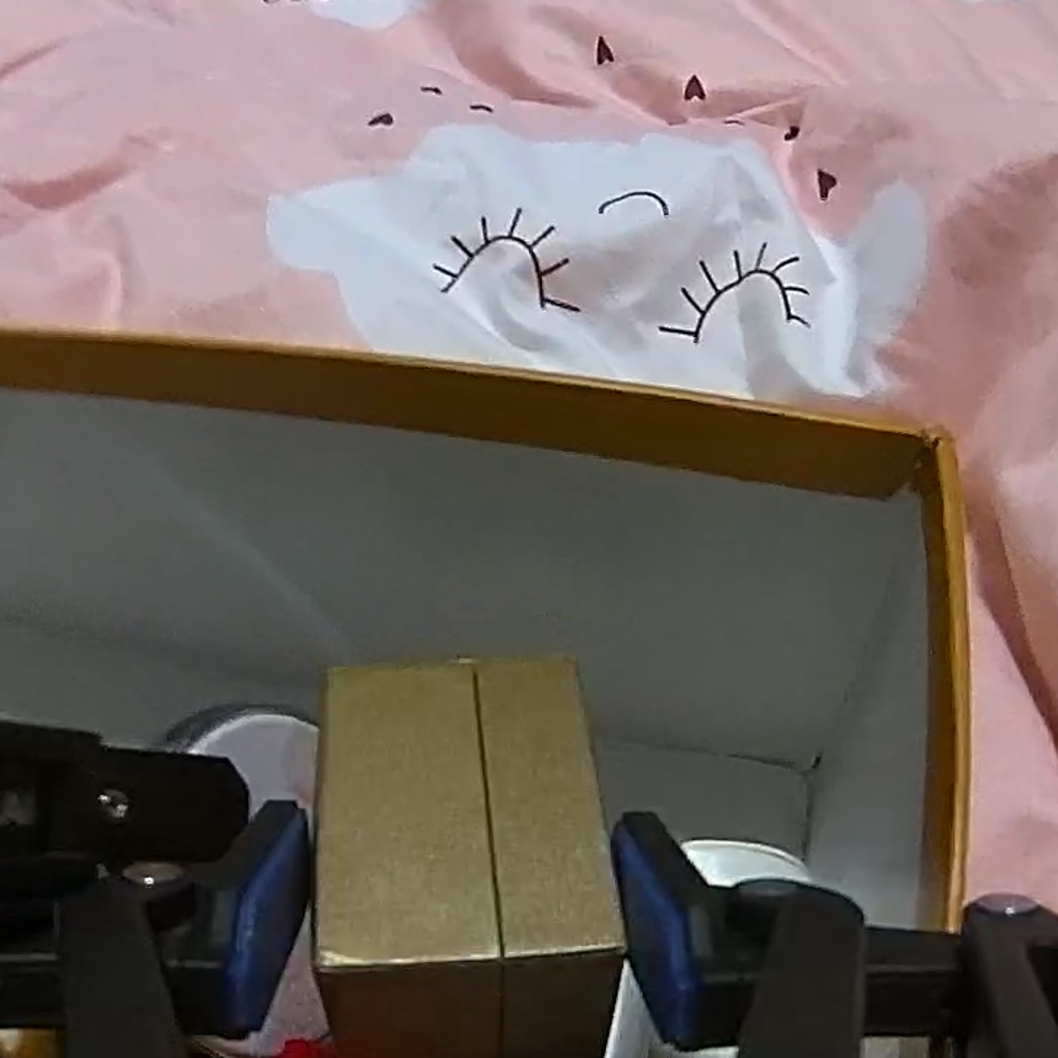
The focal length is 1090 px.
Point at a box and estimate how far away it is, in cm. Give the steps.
Location: (462, 885)
Edge pixels: (317, 879), (611, 879)
Apparent span = 611 - 317 = 294 px
Actual span ≈ 3.5 cm
Distance = focal length × actual span / apparent span = 1090 × 3.5 / 294 = 13.0 cm
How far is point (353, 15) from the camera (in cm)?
60.6
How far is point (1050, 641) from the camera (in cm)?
23.1
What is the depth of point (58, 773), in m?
0.105
